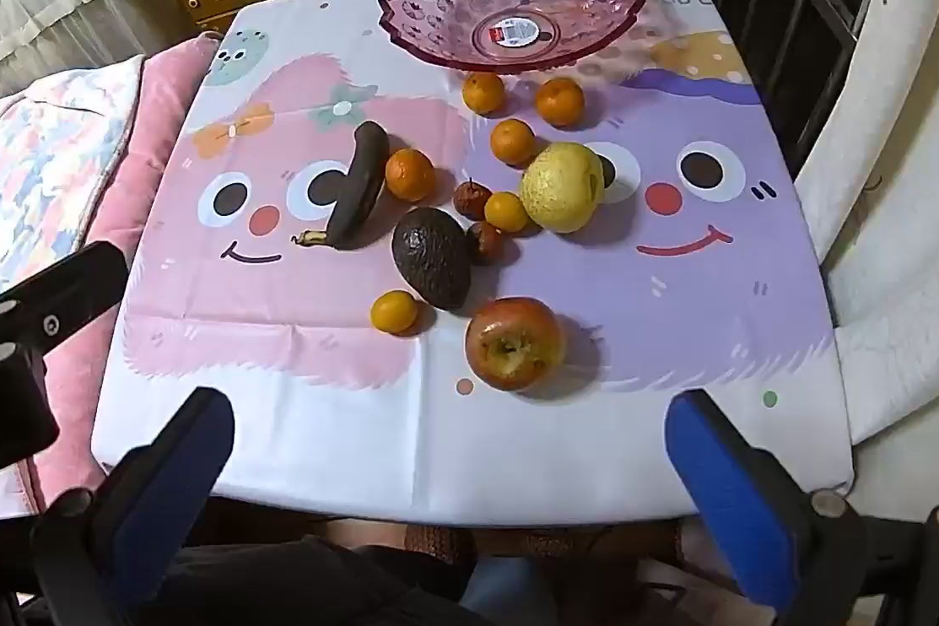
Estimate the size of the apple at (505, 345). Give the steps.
True size ≈ 6.5 cm
Edge pixels: (468, 361), (559, 324)
Size in the image = √((559 − 468)² + (361 − 324)²) = 98 px
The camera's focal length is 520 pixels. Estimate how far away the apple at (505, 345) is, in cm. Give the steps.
Depth = focal length × true size / size in the image = 520 × 6.5 / 98 = 34.5 cm
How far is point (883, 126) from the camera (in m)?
0.242
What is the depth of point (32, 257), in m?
0.702
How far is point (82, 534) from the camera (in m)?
0.061
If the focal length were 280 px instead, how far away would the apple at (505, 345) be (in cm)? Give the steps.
Depth = focal length × true size / size in the image = 280 × 6.5 / 98 = 18.6 cm
